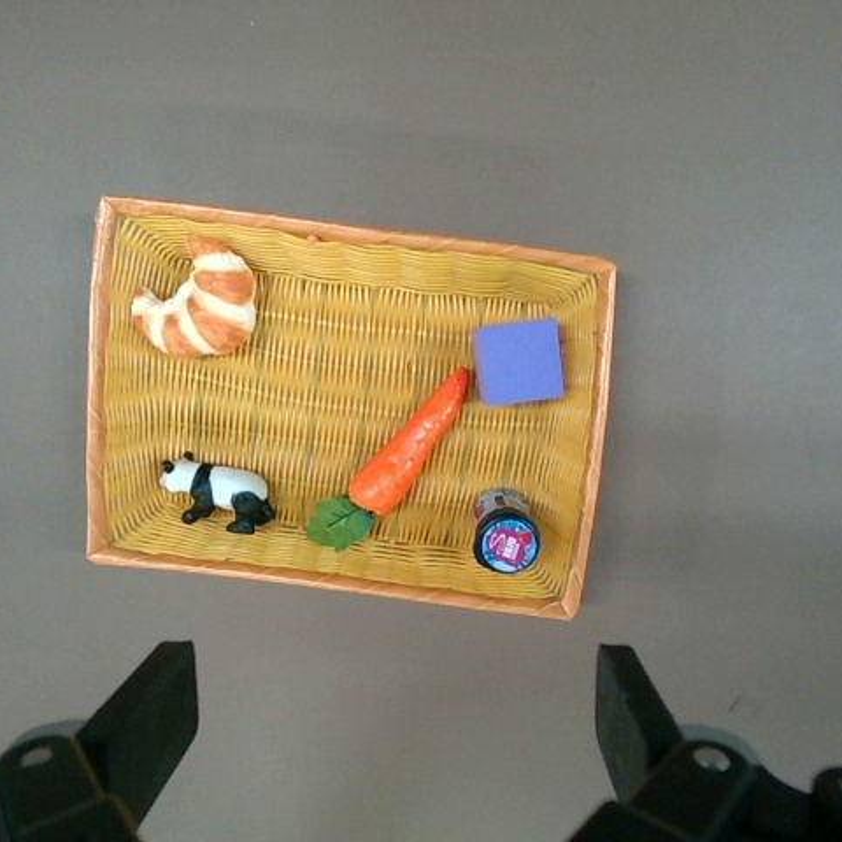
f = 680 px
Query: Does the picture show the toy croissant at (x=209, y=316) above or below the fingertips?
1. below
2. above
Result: 2
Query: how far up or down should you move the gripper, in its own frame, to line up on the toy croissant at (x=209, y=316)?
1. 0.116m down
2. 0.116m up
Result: 2
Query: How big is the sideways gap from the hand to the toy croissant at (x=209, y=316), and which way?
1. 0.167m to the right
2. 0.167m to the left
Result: 2
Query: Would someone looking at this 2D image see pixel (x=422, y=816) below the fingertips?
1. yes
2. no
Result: 1
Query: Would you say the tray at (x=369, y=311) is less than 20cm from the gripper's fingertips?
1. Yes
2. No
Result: 2
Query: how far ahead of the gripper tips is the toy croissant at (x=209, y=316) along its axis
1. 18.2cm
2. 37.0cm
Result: 2
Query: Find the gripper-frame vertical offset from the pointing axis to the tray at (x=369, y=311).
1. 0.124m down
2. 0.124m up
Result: 2
